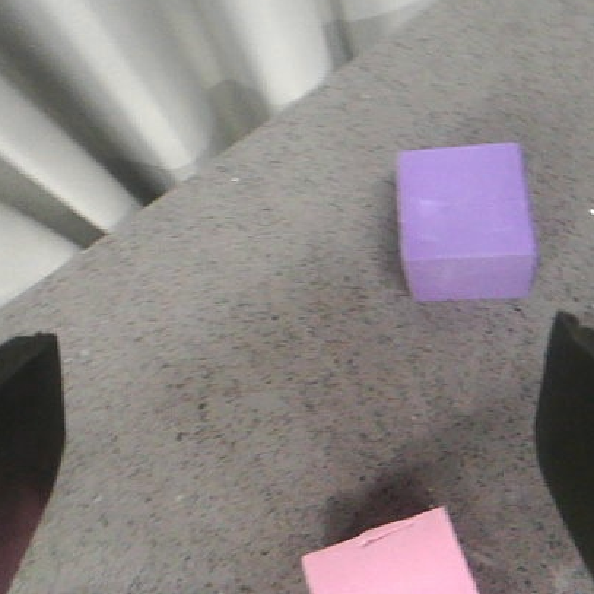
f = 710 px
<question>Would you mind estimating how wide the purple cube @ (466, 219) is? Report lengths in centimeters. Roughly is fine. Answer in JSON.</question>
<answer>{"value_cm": 6}</answer>
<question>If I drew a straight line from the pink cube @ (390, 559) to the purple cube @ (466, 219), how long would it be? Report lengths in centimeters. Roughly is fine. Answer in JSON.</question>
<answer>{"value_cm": 15}</answer>
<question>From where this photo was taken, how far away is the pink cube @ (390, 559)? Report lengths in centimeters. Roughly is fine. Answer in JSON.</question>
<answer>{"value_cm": 28}</answer>
